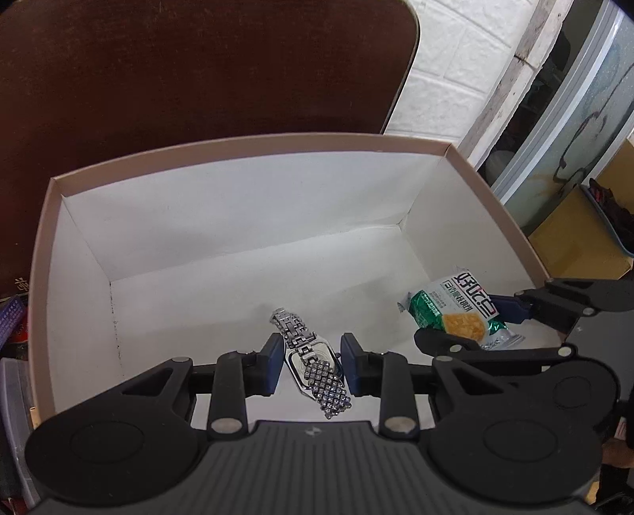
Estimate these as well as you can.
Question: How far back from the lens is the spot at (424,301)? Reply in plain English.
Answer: The camera sees the spot at (424,301) at a depth of 18.0 cm.

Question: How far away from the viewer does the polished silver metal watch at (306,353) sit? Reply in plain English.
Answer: The estimated depth of the polished silver metal watch at (306,353) from the camera is 14.5 cm.

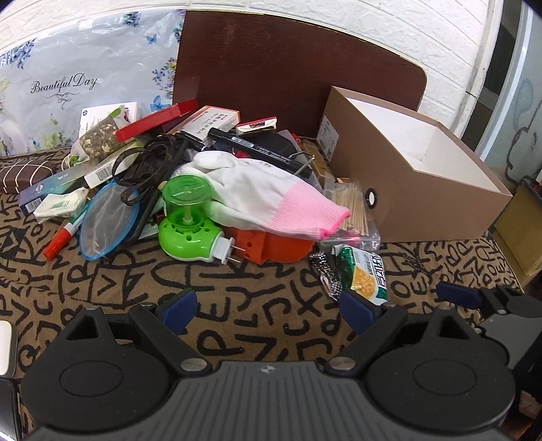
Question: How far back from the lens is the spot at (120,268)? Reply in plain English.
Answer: The camera sees the spot at (120,268) at a depth of 22.0 cm.

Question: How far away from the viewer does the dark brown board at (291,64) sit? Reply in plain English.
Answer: The estimated depth of the dark brown board at (291,64) from the camera is 36.1 cm.

